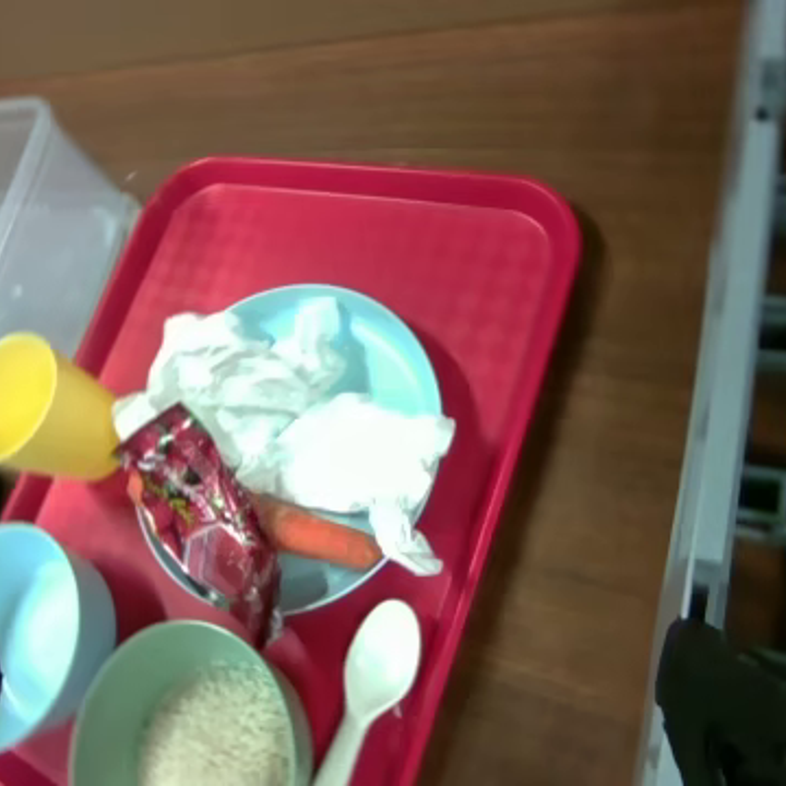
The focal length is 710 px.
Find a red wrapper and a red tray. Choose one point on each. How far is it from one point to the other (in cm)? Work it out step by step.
Red wrapper: pixel (195, 503), depth ≈ 36.5 cm
Red tray: pixel (453, 243), depth ≈ 40.3 cm
Difference in the image plane ≈ 19.9 cm
Depth difference = 40.3 - 36.5 = 3.8 cm
Total distance = √(difference in the image plane² + depth difference²) = √(19.9² + 3.8²) = 20.3 cm
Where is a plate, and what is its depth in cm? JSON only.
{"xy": [389, 372], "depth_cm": 38.3}
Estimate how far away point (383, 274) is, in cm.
41.6
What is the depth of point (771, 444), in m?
0.30
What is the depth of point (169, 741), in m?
0.35
